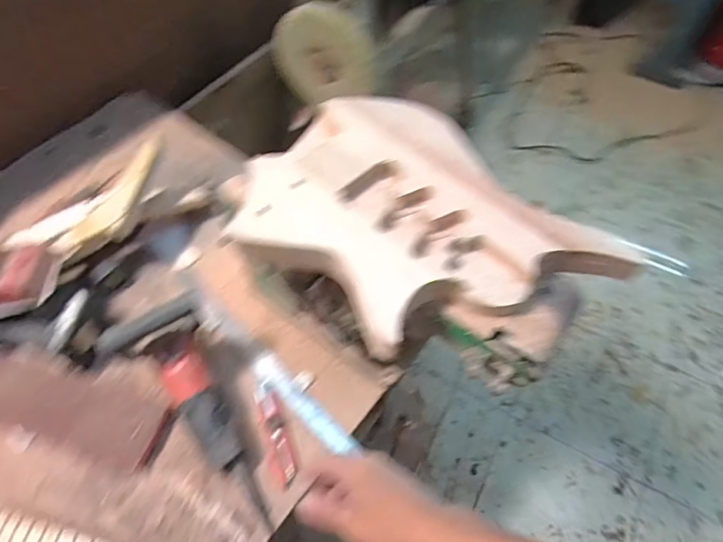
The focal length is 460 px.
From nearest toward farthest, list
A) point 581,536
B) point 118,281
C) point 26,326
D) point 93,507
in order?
point 93,507 < point 26,326 < point 118,281 < point 581,536

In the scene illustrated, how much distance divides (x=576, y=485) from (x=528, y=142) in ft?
4.448

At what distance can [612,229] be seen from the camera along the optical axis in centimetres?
177.8

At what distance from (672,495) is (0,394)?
1.561 metres

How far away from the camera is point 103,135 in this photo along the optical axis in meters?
0.972

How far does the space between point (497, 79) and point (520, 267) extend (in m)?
1.892

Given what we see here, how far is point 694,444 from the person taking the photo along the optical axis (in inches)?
52.53

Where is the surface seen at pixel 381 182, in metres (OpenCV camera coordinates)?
(0.023, -0.104, 0.540)

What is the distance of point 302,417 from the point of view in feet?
2.279

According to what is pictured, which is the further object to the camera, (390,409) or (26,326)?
(390,409)

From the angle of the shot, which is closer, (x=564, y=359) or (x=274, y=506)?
(x=274, y=506)

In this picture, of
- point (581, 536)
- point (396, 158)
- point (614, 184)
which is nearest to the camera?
point (396, 158)

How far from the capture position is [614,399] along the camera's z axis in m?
1.396

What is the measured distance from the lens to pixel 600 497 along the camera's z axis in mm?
1267

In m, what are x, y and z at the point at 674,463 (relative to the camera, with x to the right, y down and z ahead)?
(0.888, 0.544, 1.308)

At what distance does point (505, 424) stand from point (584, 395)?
267 millimetres

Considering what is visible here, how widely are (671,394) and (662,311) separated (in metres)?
0.294

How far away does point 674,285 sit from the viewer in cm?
163.5

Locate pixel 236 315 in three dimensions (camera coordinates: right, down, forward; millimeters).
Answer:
(-207, 73, 764)

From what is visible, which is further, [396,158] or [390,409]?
[390,409]

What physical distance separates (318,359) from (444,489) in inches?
31.20

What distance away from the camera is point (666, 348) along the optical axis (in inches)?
58.61

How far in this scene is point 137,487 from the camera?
634 mm
